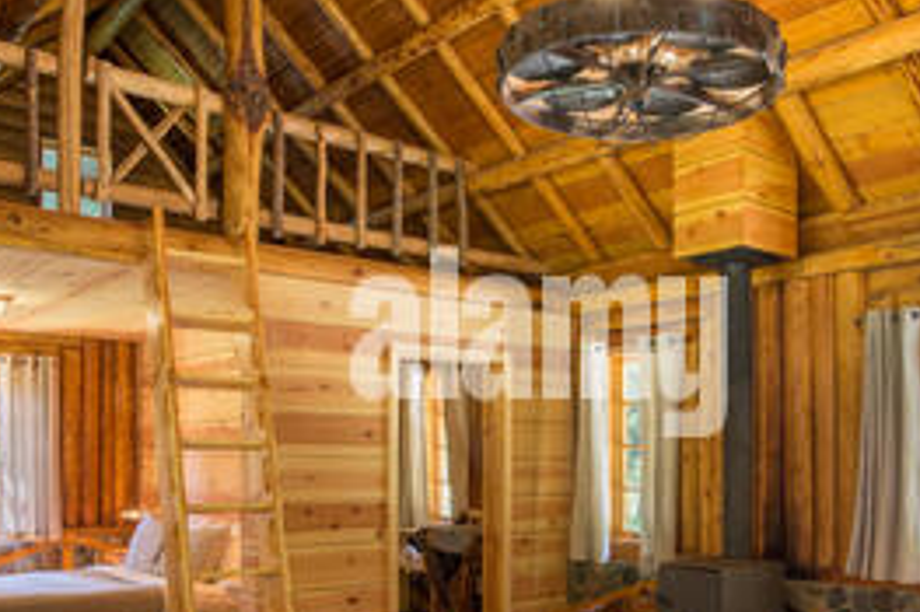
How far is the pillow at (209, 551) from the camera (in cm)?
613.7
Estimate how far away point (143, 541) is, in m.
6.480
